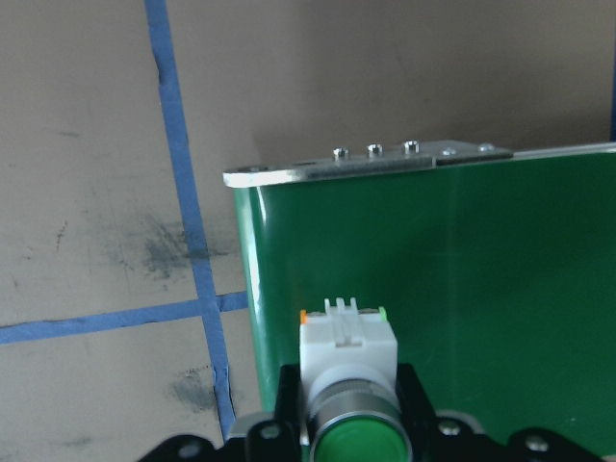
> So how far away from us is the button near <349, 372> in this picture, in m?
0.130 meters.
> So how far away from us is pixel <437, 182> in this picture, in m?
0.177 meters.
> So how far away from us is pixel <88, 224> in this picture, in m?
0.236 meters.
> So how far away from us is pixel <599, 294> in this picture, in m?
0.198 meters.
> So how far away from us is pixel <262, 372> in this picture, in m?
0.194 meters.
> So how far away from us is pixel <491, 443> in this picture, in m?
0.110 meters.
